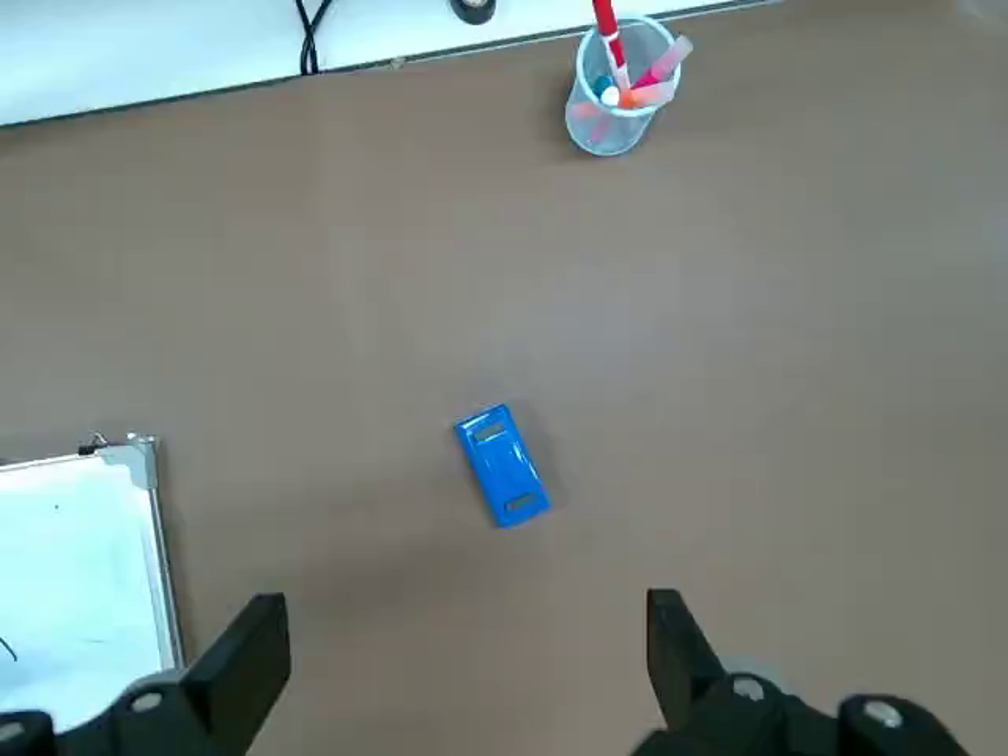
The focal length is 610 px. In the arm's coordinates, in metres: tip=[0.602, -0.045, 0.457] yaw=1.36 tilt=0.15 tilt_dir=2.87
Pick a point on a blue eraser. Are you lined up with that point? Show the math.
Blue eraser: at (492, 441)
Spot straight below the gripper: (494, 456)
Offset right in the picture ≈ -0.003 m
Offset up in the picture ≈ 0.014 m
Picture right, in the arm's axes = (cos(yaw), sin(yaw)) = (cos(1.36), sin(1.36)) = (0.209, 0.978)
Picture up, in the arm's axes = (-sin(yaw), cos(yaw)) = (-0.978, 0.209)
Move = offset right × picture right + offset up × picture up = -0.003 × (0.209, 0.978) + 0.014 × (-0.978, 0.209) = (-0.014, 0.000) m
Target = tip + move = (0.602, -0.045) + (-0.014, 0.000) = (0.588, -0.045) m
Distance to move = √((-0.014)² + 0.000²) = 0.014 m
Lined up (within 0.02 m)? 0.014 < 0.02, so yes
